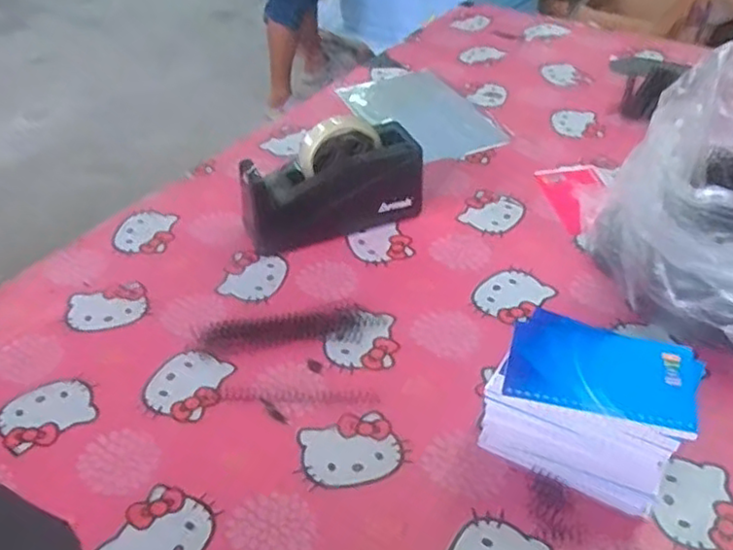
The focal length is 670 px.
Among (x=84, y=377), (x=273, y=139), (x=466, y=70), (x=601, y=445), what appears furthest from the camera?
(x=466, y=70)

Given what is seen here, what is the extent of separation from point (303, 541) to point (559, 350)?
0.239 meters

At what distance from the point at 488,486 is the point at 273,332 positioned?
0.262 meters

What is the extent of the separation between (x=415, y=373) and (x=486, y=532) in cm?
16.5

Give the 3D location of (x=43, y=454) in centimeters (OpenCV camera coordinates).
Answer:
(-27.3, 15.2, 56.1)

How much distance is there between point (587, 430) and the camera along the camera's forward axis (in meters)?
0.462

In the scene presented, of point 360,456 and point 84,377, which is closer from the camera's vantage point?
point 360,456

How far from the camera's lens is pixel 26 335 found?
674 mm

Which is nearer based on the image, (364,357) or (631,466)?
(631,466)

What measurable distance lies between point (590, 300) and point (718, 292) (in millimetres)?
126

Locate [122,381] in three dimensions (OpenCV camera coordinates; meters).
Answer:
(-0.227, 0.100, 0.622)

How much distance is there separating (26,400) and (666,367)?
1.787 feet

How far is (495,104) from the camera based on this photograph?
105.7 centimetres

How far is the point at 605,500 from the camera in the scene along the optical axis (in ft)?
1.635

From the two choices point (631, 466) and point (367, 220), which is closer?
point (631, 466)

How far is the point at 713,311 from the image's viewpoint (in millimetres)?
599

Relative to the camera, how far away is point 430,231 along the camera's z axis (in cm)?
79.3

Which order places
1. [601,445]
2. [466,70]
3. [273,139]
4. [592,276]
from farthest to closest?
1. [466,70]
2. [273,139]
3. [592,276]
4. [601,445]

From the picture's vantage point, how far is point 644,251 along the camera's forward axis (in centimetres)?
64.0

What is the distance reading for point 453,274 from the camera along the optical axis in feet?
2.402

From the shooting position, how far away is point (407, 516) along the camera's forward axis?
0.505m

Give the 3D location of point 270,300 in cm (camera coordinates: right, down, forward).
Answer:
(-10.1, 2.8, 70.9)

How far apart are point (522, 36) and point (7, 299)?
96.1 centimetres
